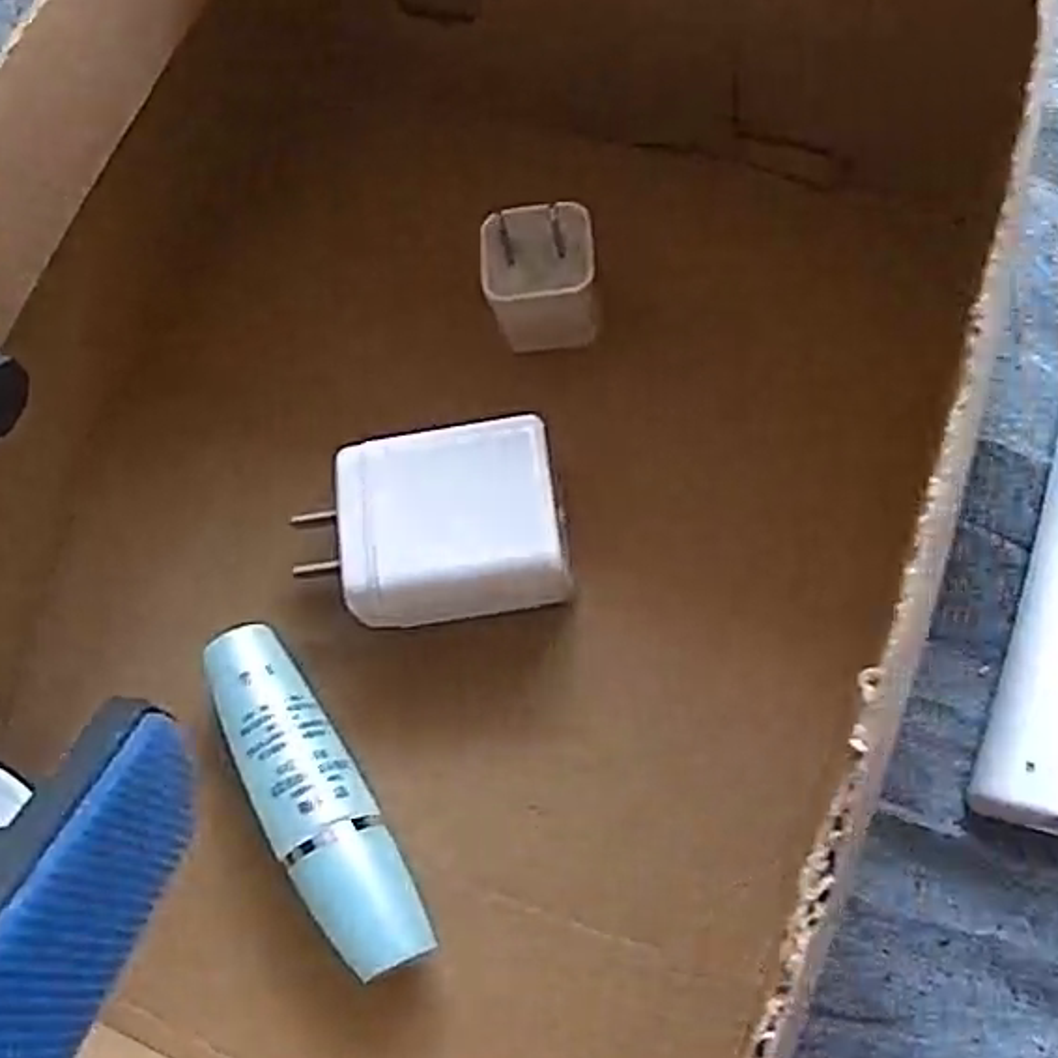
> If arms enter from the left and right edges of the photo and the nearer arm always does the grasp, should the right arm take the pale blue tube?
No
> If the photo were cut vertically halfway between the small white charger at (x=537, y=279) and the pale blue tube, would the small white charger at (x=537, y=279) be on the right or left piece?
Right
